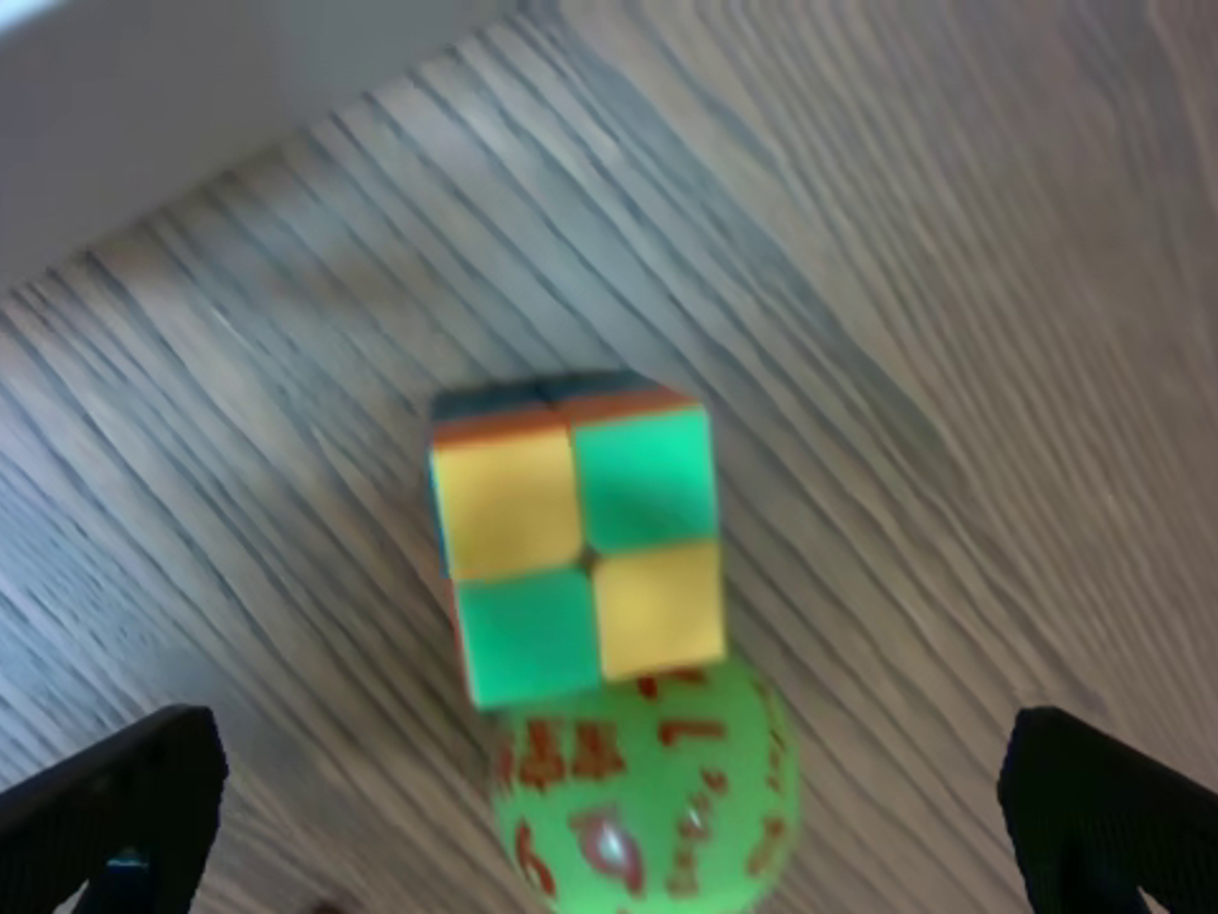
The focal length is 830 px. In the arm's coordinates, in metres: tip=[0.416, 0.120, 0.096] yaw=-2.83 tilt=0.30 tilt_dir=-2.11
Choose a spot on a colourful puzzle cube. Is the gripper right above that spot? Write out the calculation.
Colourful puzzle cube: at (569, 455)
Where the gripper would land: (530, 581)
Error right in the picture: about 0.007 m
Error up in the picture: about 0.023 m
Picture right, in the arm's axes = (cos(yaw), sin(yaw)) = (cos(-2.83), sin(-2.83)) = (-0.952, -0.307)
Picture up, in the arm's axes = (-sin(yaw), cos(yaw)) = (0.307, -0.952)
Move = error right * picture right + error up * picture up = 0.007 * (-0.952, -0.307) + 0.023 * (0.307, -0.952) = (0.000, -0.024) m
Target = tip + move = (0.416, 0.120) + (0.000, -0.024) = (0.416, 0.096) m
Length of the move = sqrt(0.000^2 + (-0.024)^2) = 0.024 m
Lined up (within 0.02 m)? 0.024 >= 0.02, so no
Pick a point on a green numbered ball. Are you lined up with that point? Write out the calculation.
Green numbered ball: at (648, 765)
Where the gripper would land: (530, 581)
Error right in the picture: about 0.020 m
Error up in the picture: about -0.034 m
Picture right, in the arm's axes = (cos(yaw), sin(yaw)) = (cos(-2.83), sin(-2.83)) = (-0.952, -0.307)
Picture up, in the arm's axes = (-sin(yaw), cos(yaw)) = (0.307, -0.952)
Move = error right * picture right + error up * picture up = 0.020 * (-0.952, -0.307) + (-0.034) * (0.307, -0.952) = (-0.029, 0.026) m
Target = tip + move = (0.416, 0.120) + (-0.029, 0.026) = (0.387, 0.146) m
Length of the move = sqrt((-0.029)^2 + 0.026^2) = 0.039 m
Lined up (within 0.02 m)? 0.039 >= 0.02, so no
